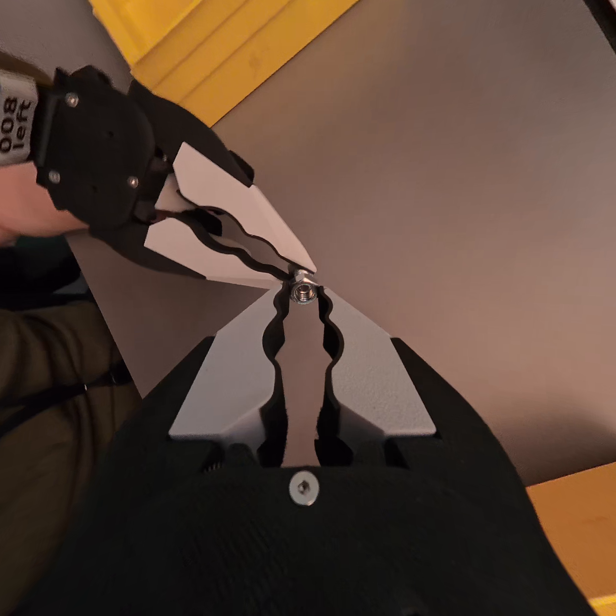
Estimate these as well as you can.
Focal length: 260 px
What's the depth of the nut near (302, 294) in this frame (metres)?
The nut near (302, 294) sits about 0.151 metres away.
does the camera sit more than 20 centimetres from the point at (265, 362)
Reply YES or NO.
NO.
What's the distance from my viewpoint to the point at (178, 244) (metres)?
Roughly 0.157 metres from the viewpoint.
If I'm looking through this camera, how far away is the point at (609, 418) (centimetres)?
It's roughly 23.3 centimetres from the lens.
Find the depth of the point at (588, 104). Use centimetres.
22.8 centimetres.
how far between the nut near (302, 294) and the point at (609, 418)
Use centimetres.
About 30.6 centimetres, straight-line.
